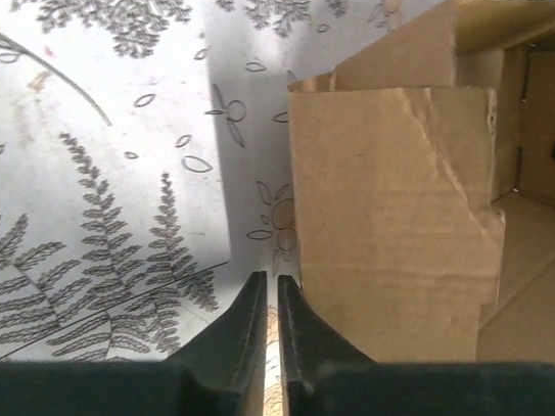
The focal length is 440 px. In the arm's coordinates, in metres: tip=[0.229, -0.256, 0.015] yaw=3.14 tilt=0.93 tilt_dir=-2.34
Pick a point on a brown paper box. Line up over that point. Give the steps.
Brown paper box: at (461, 269)
Going straight down, the gripper lands at: (275, 282)
Offset right in the image ≈ 0.010 m
Offset up in the image ≈ 0.018 m
Image right, in the arm's axes = (cos(yaw), sin(yaw)) = (cos(3.14), sin(3.14)) = (-1.000, 0.002)
Image up, in the arm's axes = (-sin(yaw), cos(yaw)) = (-0.002, -1.000)
Move = offset right * image right + offset up * image up = 0.010 * (-1.000, 0.002) + 0.018 * (-0.002, -1.000) = (-0.010, -0.018) m
New position = tip + move = (0.229, -0.256) + (-0.010, -0.018) = (0.219, -0.274) m
Length of the move = sqrt((-0.010)^2 + (-0.018)^2) = 0.021 m
Already lined up (within 0.02 m)? 0.021 >= 0.02, so no
